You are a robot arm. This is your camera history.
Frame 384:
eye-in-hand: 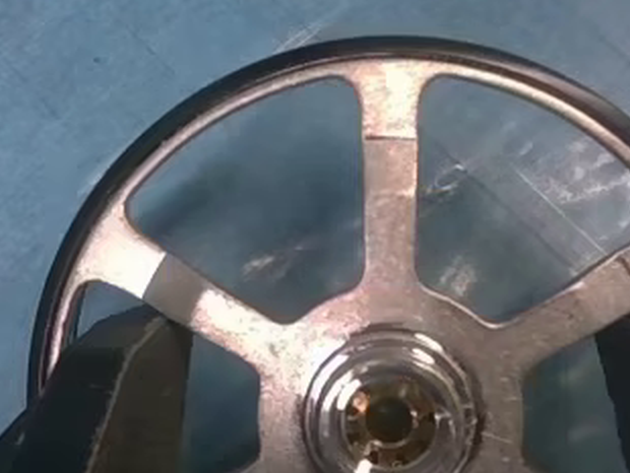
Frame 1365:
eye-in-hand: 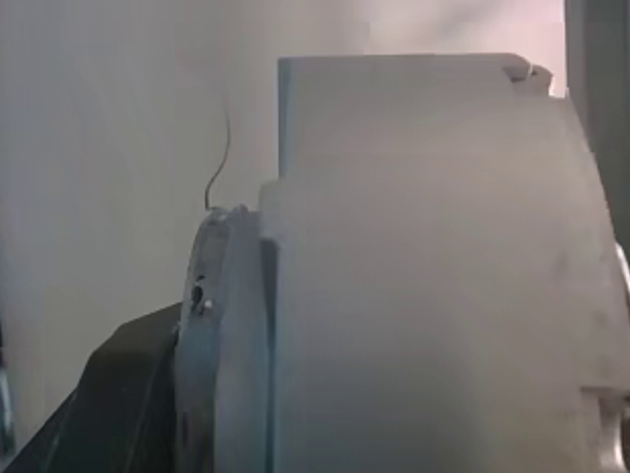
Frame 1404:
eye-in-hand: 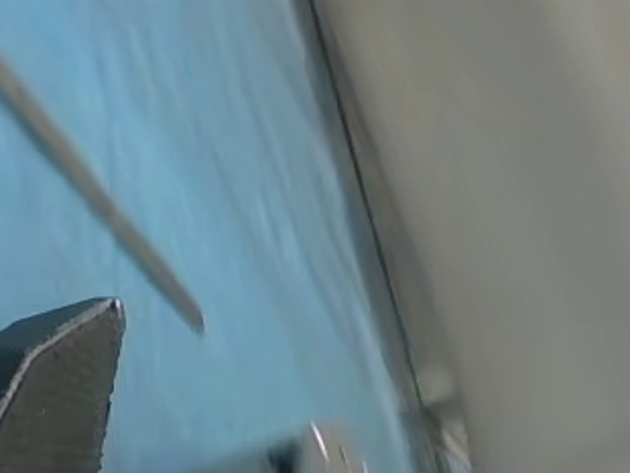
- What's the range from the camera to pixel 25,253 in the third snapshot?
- About 14 cm.
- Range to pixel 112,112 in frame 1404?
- About 20 cm.
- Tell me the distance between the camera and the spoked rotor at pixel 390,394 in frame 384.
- About 9 cm.
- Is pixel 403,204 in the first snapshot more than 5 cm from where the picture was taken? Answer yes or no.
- Yes.
